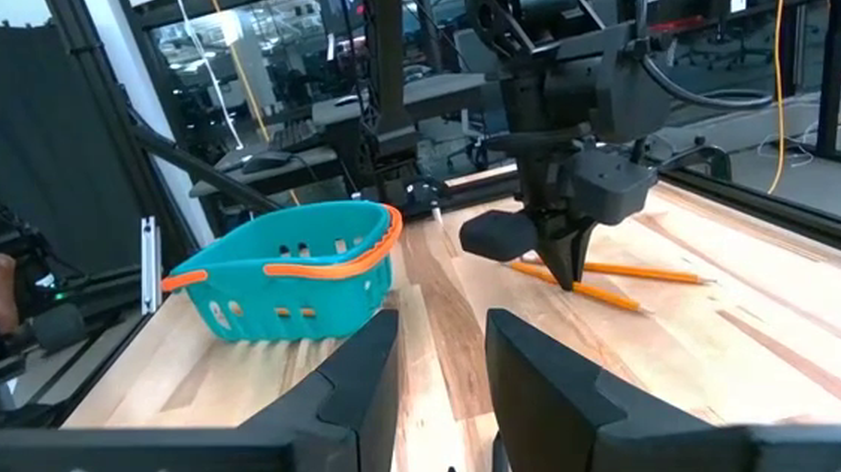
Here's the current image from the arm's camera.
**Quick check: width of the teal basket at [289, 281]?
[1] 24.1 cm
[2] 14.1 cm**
[1] 24.1 cm

